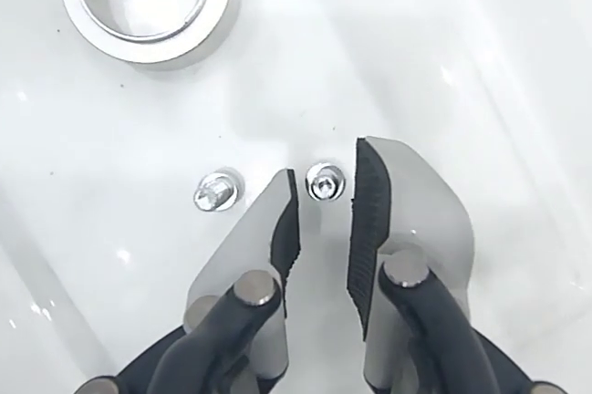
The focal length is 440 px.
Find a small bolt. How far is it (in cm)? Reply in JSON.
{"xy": [220, 188], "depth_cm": 14.5}
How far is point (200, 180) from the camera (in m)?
0.15
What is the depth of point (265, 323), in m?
0.08
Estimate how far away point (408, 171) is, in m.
0.11
